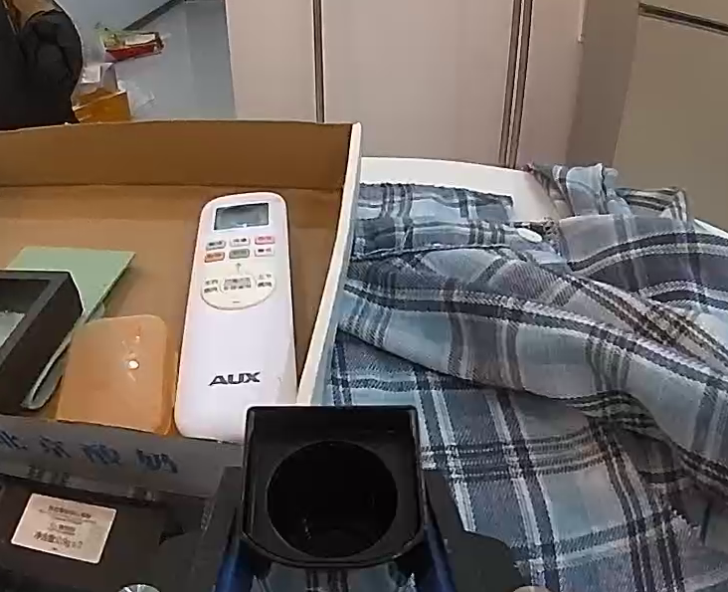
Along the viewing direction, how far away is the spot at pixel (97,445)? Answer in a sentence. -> The distance from the camera to the spot at pixel (97,445) is 16.9 cm.
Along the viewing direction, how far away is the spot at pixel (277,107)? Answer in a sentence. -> The distance from the camera to the spot at pixel (277,107) is 168.2 cm.
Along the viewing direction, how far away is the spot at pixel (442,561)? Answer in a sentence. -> The distance from the camera to the spot at pixel (442,561) is 8.6 cm.
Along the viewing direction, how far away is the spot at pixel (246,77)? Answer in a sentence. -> The distance from the camera to the spot at pixel (246,77) is 163.3 cm.
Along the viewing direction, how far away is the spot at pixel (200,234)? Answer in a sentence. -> The distance from the camera to the spot at pixel (200,234) is 26.6 cm.
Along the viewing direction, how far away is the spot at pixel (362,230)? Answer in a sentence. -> The distance from the camera to the spot at pixel (362,230) is 29.6 cm.
